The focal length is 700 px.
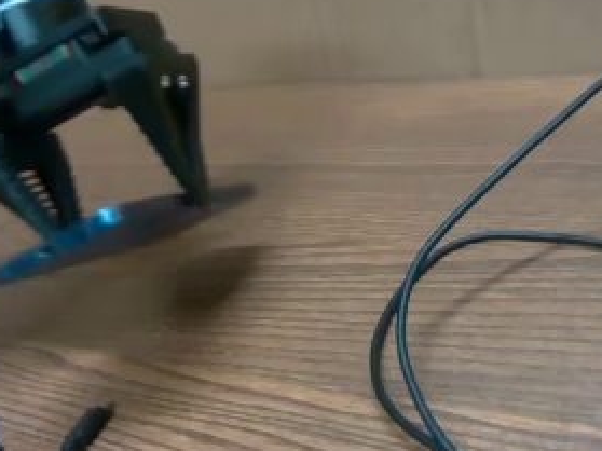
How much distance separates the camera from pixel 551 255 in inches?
15.32

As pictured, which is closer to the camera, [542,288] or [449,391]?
[449,391]

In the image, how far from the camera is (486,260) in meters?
0.40

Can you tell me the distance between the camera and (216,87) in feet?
2.44

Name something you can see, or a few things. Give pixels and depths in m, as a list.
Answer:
- phone (126, 227): 0.311 m

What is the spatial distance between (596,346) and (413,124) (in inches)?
11.21

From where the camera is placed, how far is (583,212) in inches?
16.42

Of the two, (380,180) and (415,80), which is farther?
(415,80)

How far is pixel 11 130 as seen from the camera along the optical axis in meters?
0.37

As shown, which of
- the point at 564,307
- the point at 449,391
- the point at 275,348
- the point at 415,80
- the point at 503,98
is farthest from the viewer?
the point at 415,80

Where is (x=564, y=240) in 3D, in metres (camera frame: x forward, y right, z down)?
(0.397, 0.152, 0.009)

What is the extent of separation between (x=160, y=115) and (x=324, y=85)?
377 mm

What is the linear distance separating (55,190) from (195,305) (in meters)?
0.11

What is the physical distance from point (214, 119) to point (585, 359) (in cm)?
44.4

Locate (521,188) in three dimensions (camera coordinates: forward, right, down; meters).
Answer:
(0.454, 0.146, -0.024)

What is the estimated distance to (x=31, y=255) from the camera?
0.31m

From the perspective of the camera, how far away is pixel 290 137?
60.3 cm

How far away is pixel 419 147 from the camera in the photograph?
531 mm
